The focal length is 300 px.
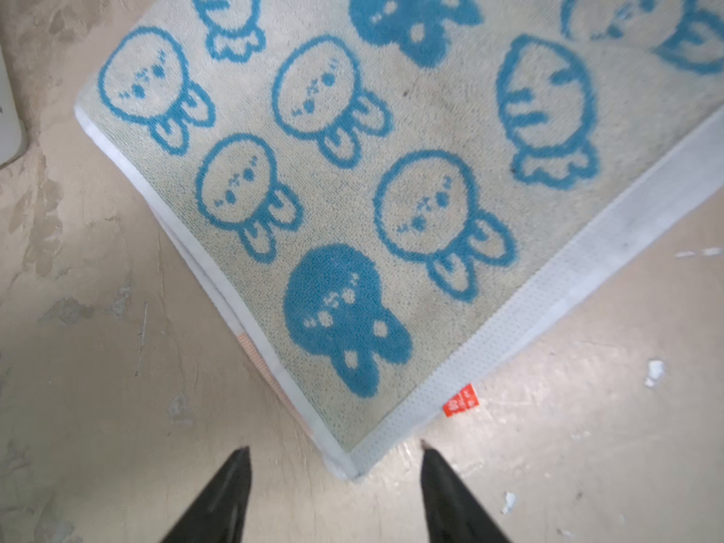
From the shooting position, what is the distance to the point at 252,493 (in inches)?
6.18

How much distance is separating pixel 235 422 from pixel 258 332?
0.048m

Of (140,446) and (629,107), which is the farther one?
(140,446)

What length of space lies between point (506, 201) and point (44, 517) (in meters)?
0.307

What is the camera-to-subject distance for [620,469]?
0.140m

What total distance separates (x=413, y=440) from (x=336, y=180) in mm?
123

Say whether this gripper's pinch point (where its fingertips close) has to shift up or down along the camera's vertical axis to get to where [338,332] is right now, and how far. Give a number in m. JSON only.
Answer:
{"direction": "up", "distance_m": 0.021}

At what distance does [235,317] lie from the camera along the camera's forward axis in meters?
0.158

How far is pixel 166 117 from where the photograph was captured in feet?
0.511

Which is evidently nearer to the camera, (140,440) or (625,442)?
(625,442)

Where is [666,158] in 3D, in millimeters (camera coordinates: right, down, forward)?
(120, -42, 131)

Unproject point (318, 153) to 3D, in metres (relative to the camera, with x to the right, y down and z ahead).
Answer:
(-0.022, -0.055, 0.149)

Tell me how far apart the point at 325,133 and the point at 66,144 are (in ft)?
0.567

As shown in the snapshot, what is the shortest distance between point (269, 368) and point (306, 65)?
14.6 cm

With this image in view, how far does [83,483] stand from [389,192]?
234mm

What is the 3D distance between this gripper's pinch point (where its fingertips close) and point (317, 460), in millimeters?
72

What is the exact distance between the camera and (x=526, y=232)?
138mm

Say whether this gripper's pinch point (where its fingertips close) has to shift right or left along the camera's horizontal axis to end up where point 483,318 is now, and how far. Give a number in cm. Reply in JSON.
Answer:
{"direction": "right", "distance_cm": 6.3}

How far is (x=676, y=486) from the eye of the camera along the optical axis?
0.137 m

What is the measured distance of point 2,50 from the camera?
0.602 ft

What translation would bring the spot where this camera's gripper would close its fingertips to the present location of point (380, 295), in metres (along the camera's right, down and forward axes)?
(0.017, -0.038, 0.049)

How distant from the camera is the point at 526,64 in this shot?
13.7cm

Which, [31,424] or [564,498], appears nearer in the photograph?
[564,498]

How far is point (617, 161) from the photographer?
133mm

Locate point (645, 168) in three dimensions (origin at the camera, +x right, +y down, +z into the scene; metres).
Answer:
(0.113, -0.039, 0.132)
